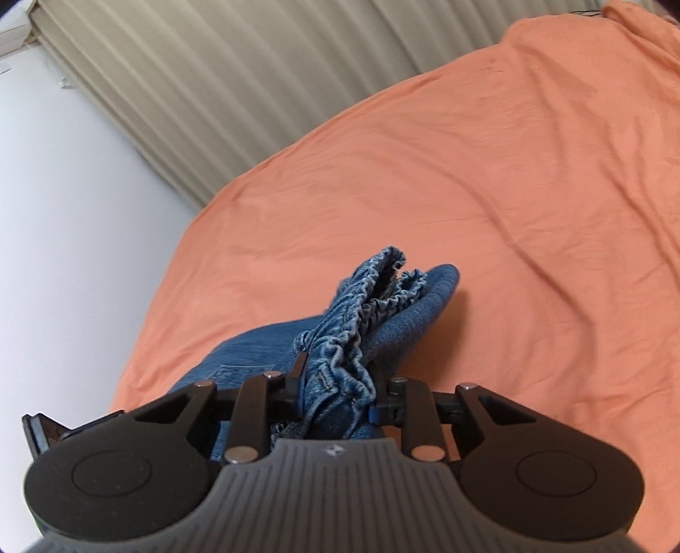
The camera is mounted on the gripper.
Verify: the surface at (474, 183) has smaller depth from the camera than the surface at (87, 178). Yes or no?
yes
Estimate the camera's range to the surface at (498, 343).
26.2 centimetres
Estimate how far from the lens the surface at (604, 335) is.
20.0 centimetres
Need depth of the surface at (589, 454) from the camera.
4.6 centimetres
